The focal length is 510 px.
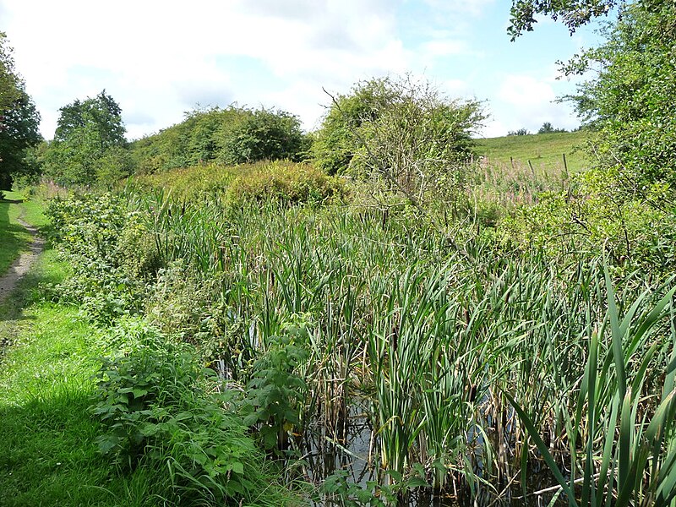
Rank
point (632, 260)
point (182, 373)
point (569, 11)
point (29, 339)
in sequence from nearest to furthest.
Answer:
point (182, 373) → point (632, 260) → point (29, 339) → point (569, 11)

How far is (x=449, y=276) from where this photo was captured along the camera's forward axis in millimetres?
3801

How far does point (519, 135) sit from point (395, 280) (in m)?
31.3

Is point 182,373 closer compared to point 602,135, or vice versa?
point 182,373

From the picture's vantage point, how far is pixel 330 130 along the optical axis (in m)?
16.2

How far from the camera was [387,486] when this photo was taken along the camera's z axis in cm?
290

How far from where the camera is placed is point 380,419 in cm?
328

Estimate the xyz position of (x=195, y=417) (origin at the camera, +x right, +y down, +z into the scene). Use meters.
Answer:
(-0.86, 0.99, 3.12)

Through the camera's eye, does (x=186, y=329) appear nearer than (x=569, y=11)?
Yes

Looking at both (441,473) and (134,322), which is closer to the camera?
(441,473)

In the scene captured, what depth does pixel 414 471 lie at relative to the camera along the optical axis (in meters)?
3.16

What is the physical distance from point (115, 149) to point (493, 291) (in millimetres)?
23833

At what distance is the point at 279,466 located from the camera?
3508 mm

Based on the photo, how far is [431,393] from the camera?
317cm

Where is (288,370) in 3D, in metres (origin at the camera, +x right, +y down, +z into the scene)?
(-0.35, 0.82, 3.62)

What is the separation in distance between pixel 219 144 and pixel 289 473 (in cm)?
2020

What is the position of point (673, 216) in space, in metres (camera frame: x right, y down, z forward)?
(2.77, -0.30, 4.23)

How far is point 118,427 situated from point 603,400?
273 centimetres

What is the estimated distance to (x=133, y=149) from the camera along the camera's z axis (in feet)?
111

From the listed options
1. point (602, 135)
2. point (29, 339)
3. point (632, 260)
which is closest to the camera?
point (632, 260)

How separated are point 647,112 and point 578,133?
82.0 ft

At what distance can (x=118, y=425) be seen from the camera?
3006 millimetres

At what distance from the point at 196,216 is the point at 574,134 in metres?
26.1
